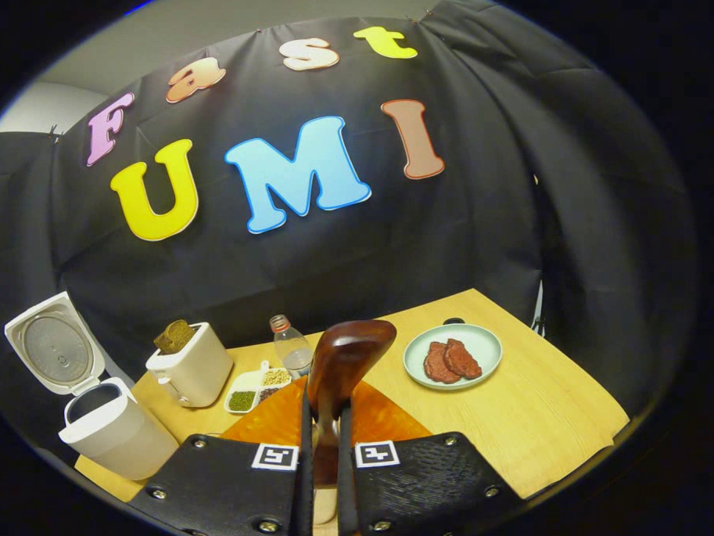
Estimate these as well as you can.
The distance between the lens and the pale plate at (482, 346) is 465 mm.
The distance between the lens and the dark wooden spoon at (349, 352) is 84 mm.
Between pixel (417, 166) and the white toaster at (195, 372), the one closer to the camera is the white toaster at (195, 372).
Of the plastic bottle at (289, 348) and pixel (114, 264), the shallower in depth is the plastic bottle at (289, 348).
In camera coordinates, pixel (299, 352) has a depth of 406 mm.
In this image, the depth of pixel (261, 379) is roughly 529 mm.
